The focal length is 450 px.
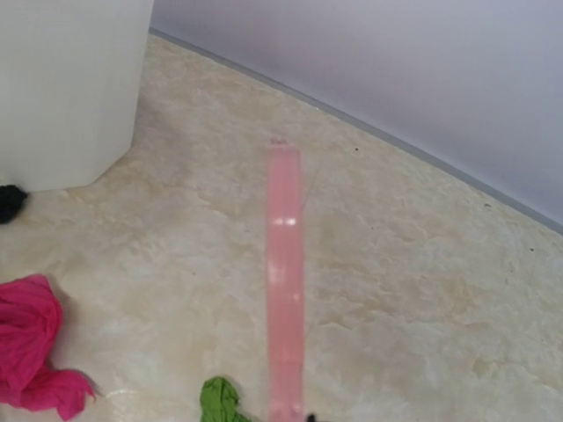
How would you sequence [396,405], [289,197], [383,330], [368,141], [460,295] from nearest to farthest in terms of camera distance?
1. [289,197]
2. [396,405]
3. [383,330]
4. [460,295]
5. [368,141]

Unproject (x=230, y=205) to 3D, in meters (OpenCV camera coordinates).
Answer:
(-0.044, -0.006, 0.421)

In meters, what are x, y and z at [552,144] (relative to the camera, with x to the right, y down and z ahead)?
(0.330, -0.080, 0.485)

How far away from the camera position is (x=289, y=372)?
4.70 inches

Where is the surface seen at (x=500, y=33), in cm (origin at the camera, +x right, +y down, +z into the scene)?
(24.1, -19.2, 43.6)

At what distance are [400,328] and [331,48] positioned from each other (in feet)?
1.13

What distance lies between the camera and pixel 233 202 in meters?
0.42

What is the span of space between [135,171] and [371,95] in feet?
1.01

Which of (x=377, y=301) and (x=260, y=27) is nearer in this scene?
(x=377, y=301)

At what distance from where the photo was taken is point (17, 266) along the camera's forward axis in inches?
12.97

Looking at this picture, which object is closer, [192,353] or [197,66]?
[192,353]

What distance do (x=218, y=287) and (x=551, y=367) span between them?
0.33 metres

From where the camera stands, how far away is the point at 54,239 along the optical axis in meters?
0.35

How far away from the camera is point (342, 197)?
1.513 feet

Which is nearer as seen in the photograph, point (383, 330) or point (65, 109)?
point (65, 109)

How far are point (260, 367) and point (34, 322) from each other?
167 mm

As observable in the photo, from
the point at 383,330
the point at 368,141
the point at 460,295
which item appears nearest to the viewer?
the point at 383,330

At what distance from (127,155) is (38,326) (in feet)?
0.67

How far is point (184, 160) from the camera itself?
0.45 meters

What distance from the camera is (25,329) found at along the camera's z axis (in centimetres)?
27.6

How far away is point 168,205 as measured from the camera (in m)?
0.41

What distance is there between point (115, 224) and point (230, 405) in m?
0.18

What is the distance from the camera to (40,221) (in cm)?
36.1
